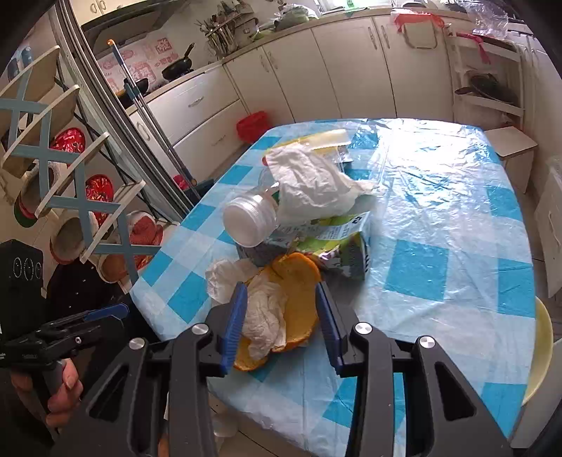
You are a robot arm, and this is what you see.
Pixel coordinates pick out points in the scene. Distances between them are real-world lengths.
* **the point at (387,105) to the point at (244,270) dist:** 51.8 in
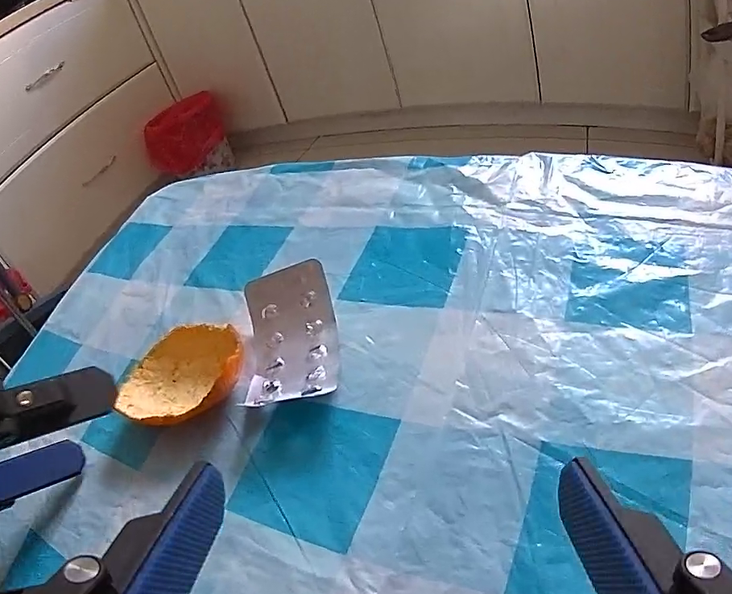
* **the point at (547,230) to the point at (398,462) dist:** 5.4 in
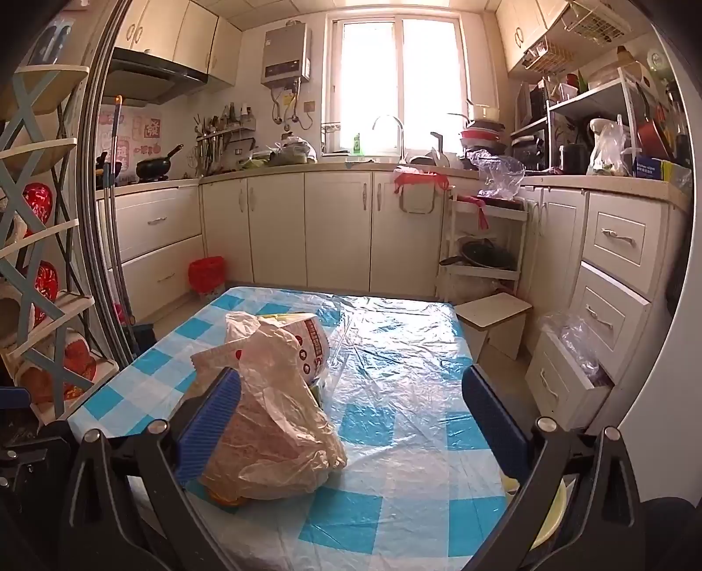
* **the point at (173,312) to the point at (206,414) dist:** 64.6 in
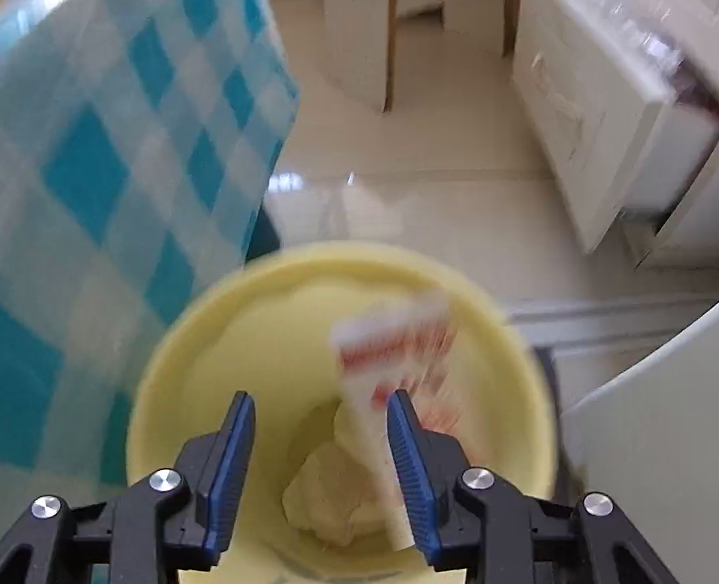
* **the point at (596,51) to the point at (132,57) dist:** 15.4 in
